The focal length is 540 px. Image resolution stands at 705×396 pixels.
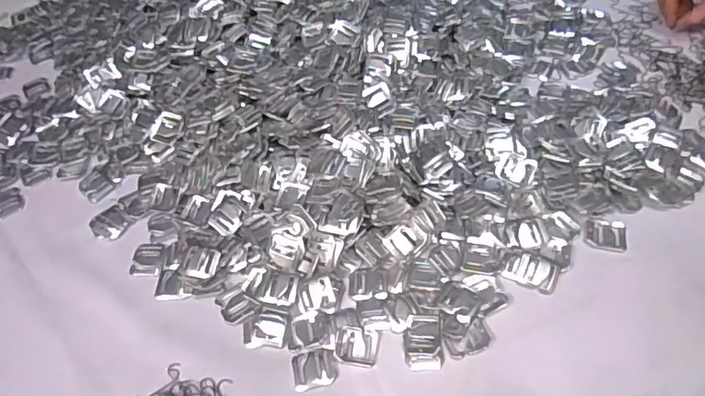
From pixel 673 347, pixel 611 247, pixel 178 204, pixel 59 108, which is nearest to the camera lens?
pixel 673 347

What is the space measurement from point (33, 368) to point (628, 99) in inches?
24.48

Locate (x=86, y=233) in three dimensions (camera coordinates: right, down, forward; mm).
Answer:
(-264, 36, 532)

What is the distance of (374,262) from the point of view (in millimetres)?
485

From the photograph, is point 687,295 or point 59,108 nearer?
point 687,295

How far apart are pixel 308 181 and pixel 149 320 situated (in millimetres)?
188

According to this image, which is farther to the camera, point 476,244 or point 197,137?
point 197,137

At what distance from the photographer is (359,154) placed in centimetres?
49.7

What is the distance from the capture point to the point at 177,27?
24.82 inches

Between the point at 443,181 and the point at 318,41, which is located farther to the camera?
the point at 318,41

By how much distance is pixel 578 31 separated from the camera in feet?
2.11

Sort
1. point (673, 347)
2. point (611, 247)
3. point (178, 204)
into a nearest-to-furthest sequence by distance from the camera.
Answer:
point (673, 347)
point (611, 247)
point (178, 204)

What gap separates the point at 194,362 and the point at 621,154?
1.424 ft

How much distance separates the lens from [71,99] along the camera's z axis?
63.6 cm

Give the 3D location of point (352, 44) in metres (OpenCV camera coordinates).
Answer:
(0.000, -0.165, 0.577)

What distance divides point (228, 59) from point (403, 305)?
321mm

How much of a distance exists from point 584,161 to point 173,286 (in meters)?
0.40

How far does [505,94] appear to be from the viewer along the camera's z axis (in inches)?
23.07

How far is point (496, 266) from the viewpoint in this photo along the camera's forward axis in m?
0.47

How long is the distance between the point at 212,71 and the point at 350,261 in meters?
0.27

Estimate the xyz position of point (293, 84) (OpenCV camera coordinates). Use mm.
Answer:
(-61, -116, 548)

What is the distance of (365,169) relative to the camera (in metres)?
0.49

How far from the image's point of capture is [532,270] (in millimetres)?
468
